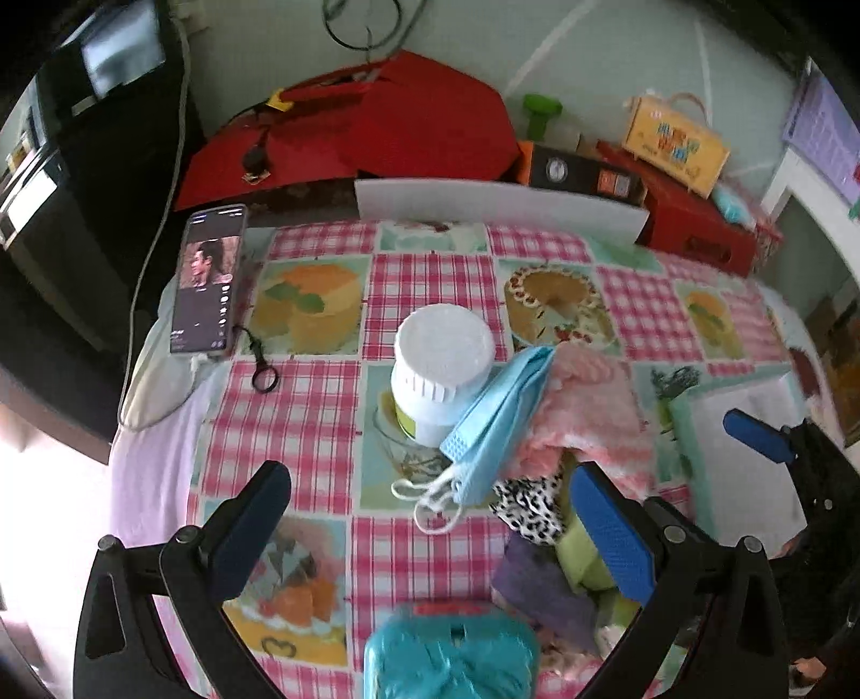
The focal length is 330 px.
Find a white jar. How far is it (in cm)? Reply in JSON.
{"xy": [444, 366], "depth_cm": 15.6}
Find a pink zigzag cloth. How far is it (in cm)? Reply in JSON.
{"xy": [586, 409], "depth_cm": 17.6}
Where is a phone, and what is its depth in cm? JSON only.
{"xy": [207, 280], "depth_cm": 26.5}
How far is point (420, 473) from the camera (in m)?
0.229
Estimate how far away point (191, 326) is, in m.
0.258
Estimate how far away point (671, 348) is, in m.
0.286
